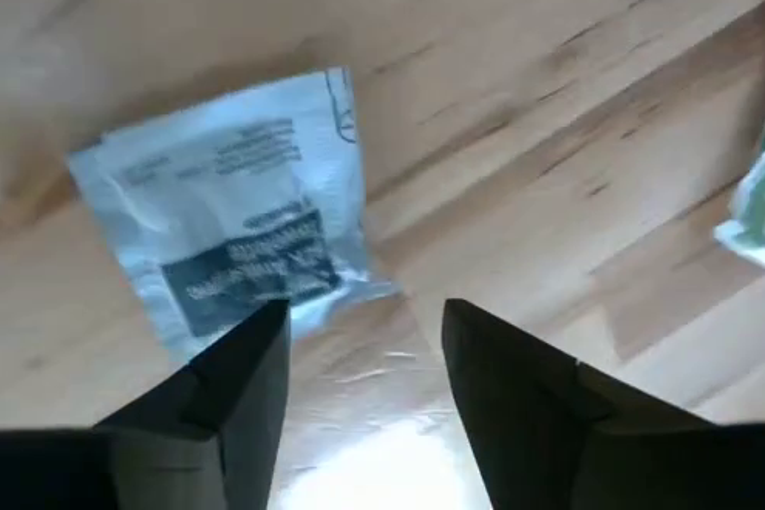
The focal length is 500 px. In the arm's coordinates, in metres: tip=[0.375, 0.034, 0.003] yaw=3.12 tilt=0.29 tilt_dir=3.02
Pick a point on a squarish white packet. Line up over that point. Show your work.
Squarish white packet: pixel (232, 232)
Going straight down, the gripper lands at: (356, 294)
Error right in the picture ≈ -0.027 m
Error up in the picture ≈ 0.018 m
Picture right, in the arm's axes = (cos(yaw), sin(yaw)) = (cos(3.12), sin(3.12)) = (-1.000, 0.022)
Picture up, in the arm's axes = (-sin(yaw), cos(yaw)) = (-0.022, -1.000)
Move = error right * picture right + error up * picture up = -0.027 * (-1.000, 0.022) + 0.018 * (-0.022, -1.000) = (0.027, -0.019) m
New position = tip + move = (0.375, 0.034) + (0.027, -0.019) = (0.402, 0.015) m
Distance to move = sqrt(0.027^2 + (-0.019)^2) = 0.033 m
Lined up already (within 0.02 m)? 0.033 >= 0.02, so no
